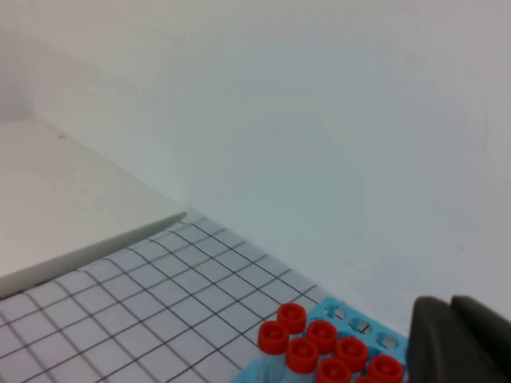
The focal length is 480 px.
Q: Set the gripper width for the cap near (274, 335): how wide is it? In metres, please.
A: roughly 0.027 m
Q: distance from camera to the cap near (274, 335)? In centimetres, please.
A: roughly 44.3 cm
